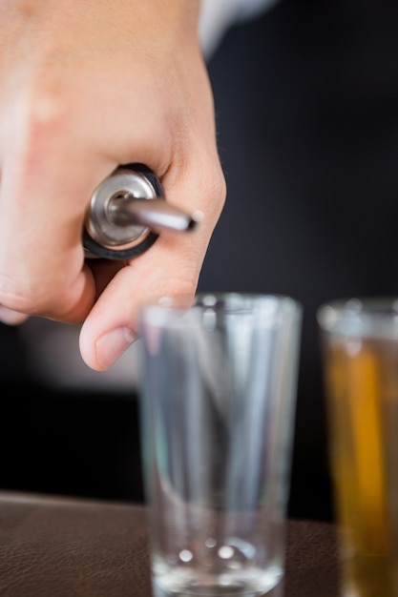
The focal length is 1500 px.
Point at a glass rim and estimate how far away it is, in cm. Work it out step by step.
Pixel: (223, 298)
Edge pixels: (141, 306), (296, 298)
Size in the image = √((296 - 141)² + (306 - 298)²) = 155 px
Actual size ≈ 4.1 cm
Depth = focal length × actual size / size in the image = 1500 × 4.1 / 155 = 39.7 cm
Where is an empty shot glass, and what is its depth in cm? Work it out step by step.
Pixel: (218, 442)
Edge pixels: (212, 596), (223, 296)
Size in the image = √((223 - 212)² + (596 - 296)²) = 300 px
Actual size ≈ 7.6 cm
Depth = focal length × actual size / size in the image = 1500 × 7.6 / 300 = 38.0 cm
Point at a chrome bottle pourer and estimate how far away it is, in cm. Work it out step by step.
Pixel: (130, 215)
Edge pixels: (83, 239), (163, 196)
Size in the image = √((163 - 83)² + (239 - 196)²) = 91 px
Actual size ≈ 2.8 cm
Depth = focal length × actual size / size in the image = 1500 × 2.8 / 91 = 46.2 cm
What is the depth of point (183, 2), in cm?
51.9
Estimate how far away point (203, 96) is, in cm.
51.6
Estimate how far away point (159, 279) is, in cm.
49.0
